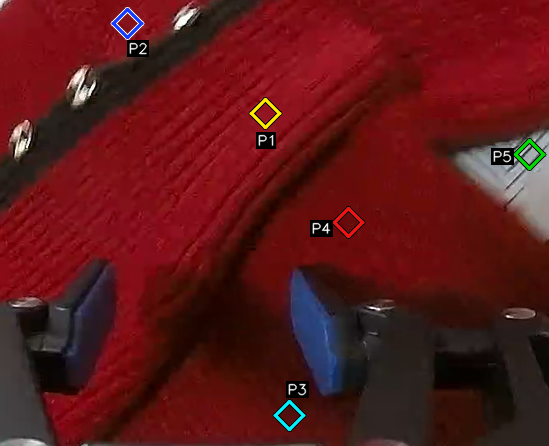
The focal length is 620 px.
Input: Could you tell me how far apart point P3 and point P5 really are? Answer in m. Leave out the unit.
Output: 0.096
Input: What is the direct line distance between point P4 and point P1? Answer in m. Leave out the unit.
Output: 0.035
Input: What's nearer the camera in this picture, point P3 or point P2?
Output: point P3
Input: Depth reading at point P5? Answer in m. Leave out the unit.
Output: 0.165
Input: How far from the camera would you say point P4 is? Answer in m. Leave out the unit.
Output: 0.150
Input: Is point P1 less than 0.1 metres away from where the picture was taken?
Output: no
